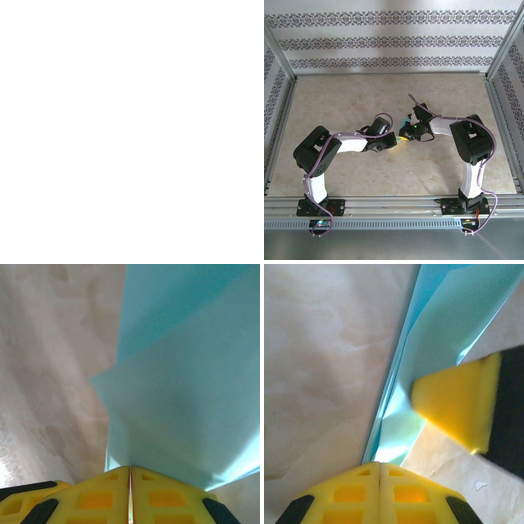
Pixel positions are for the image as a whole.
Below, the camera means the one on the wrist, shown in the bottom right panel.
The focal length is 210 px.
Prompt: Compared with the jaws, is the paper plane at column 452, row 318 on the left or the right?
Response: Easy: right.

Prompt: From the fingertips, how far forward (along the gripper axis) is the paper plane at column 452, row 318? Roughly is fine.
Response: It's 5 cm.

Prompt: Report the paper plane at column 452, row 318's offset above or below the gripper's aim line in the gripper frame. Roughly is fine.
Response: That's 6 cm up, gripper frame.

